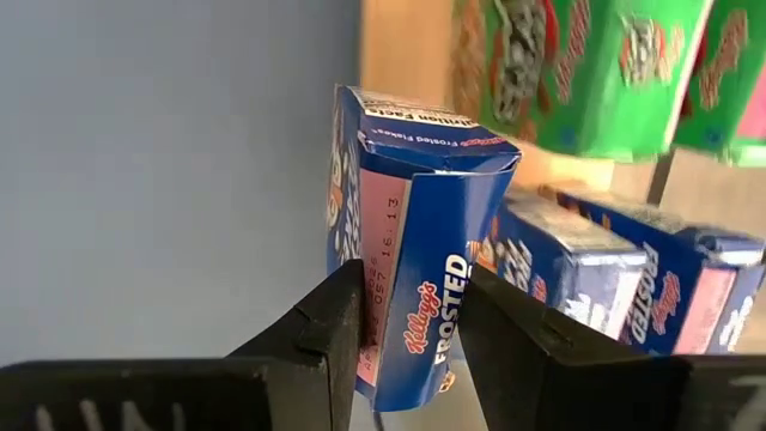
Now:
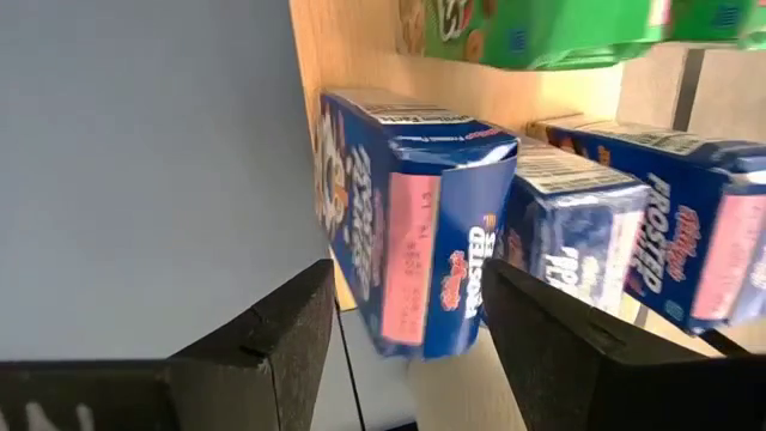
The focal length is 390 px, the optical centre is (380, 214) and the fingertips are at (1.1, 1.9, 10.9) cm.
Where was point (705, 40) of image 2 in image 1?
[701, 148]
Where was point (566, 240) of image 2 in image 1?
[583, 288]
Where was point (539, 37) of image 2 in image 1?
[586, 137]
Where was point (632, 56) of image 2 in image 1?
[647, 160]
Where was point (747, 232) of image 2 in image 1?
[718, 300]
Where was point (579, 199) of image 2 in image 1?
[596, 258]
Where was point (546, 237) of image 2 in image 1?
[568, 285]
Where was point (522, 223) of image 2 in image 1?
[550, 272]
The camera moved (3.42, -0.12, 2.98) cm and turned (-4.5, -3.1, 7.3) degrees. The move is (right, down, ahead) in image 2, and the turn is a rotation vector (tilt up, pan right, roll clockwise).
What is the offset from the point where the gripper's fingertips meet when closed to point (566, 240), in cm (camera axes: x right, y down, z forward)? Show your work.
Match in image 1: (583, 288)
Lens distortion: small
With the camera's turn undone = (583, 288) rotated by (4.5, 3.1, -7.3) degrees = (615, 230)
Disparity in x = 615 − 566 = 49 px
Pixels from centre = 615 − 380 = 235 px
Depth = (focal length × move right − pixels from centre × move ahead) / disparity = (390 × 3.42 − 235 × 2.98) / 49 = (1333.8 − 700.3) / 49 = 633.5 / 49 = 12.9 cm
Right of the camera = (x − centre x) × depth / focal length = (566 − 380) × 12.9 / 390 = 6.2 cm
Down from the camera = (y − centre y) × depth / focal length = (240 − 214) × 12.9 / 390 = 0.9 cm
From the fingertips = (right, down, depth) − fingertips = (6.2, 0.9, 12.9) − (1.1, 1.9, 10.9) = (5.1, -1.0, 2.0) cm
Between the fingers? no
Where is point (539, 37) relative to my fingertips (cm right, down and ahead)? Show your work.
Match in image 1: (586, 137)
Lens distortion: small
With the camera's turn undone = (586, 137) rotated by (4.5, 3.1, -7.3) degrees = (604, 73)
Disparity in x = 604 − 539 = 65 px
Pixels from centre = 604 − 380 = 224 px
Depth = (focal length × move right − pixels from centre × move ahead) / disparity = (390 × 3.42 − 224 × 2.98) / 65 = (1333.8 − 667.52) / 65 = 666.28 / 65 = 10.3 cm
Right of the camera = (x − centre x) × depth / focal length = (539 − 380) × 10.3 / 390 = 4.2 cm
Down from the camera = (y − centre y) × depth / focal length = (37 − 214) × 10.3 / 390 = -4.7 cm
From the fingertips = (right, down, depth) − fingertips = (4.2, -4.7, 10.3) − (1.1, 1.9, 10.9) = (3.1, -6.6, -0.6) cm
Between the fingers? no
